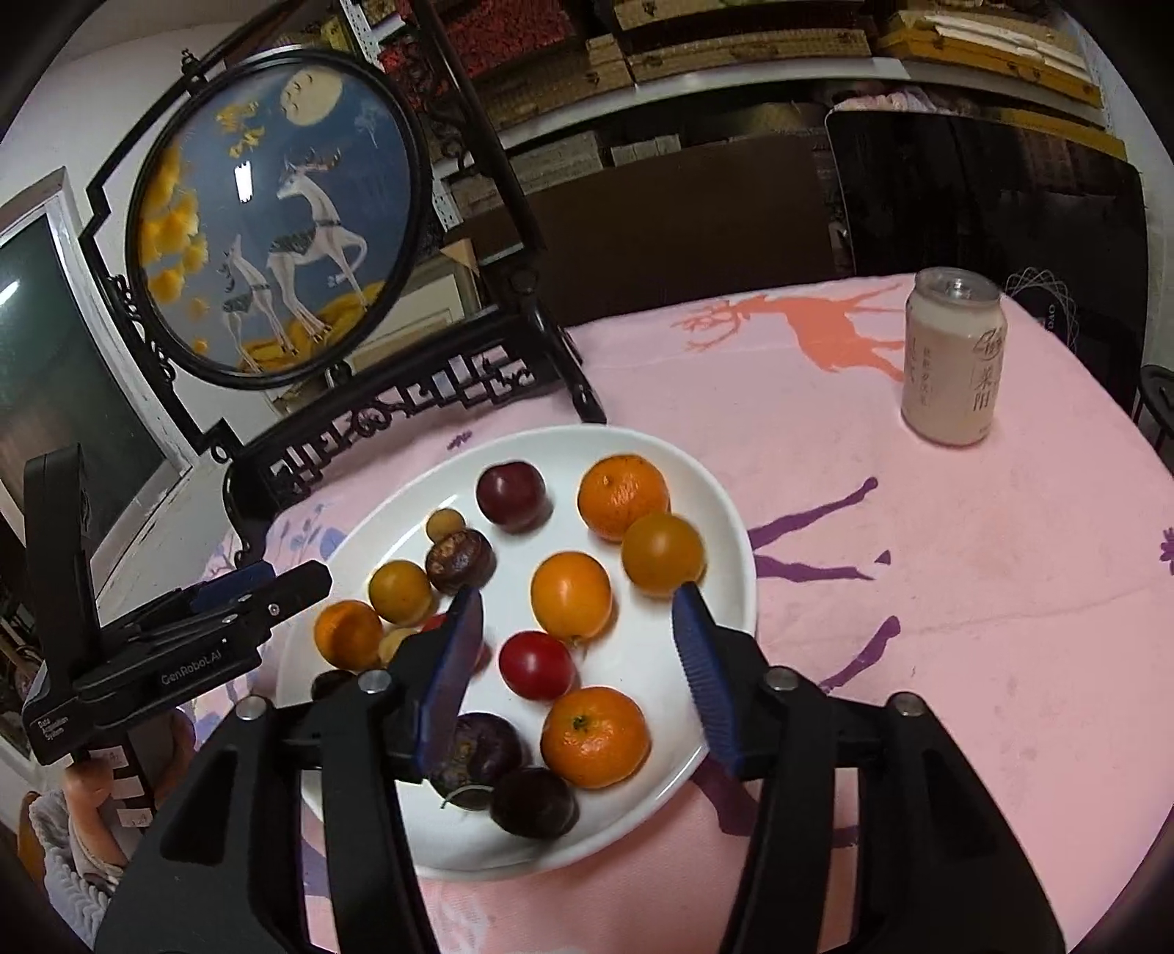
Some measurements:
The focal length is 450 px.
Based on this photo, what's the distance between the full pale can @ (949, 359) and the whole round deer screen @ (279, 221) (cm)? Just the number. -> 46.6
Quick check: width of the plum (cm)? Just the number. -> 4.0
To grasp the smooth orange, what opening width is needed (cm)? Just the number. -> 3.5
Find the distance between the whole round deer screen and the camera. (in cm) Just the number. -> 26.0
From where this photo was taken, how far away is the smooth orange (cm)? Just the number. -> 18.4
